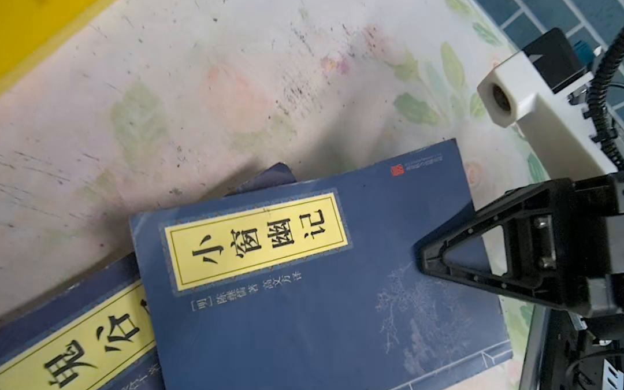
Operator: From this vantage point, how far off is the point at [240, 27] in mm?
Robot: The depth is 297 mm.
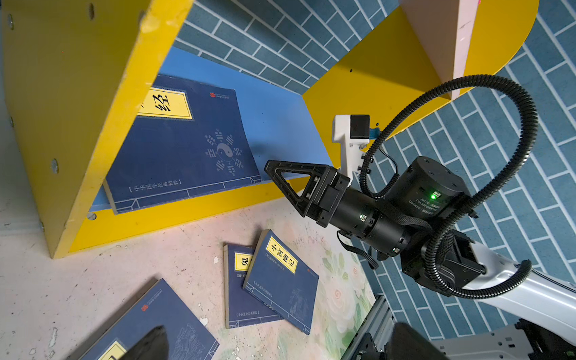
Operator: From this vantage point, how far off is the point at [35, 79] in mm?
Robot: The depth is 174 mm.
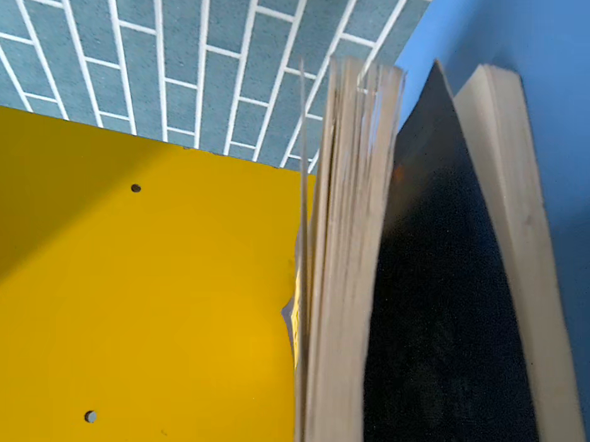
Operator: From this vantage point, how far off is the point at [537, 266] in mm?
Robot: The depth is 99 mm.
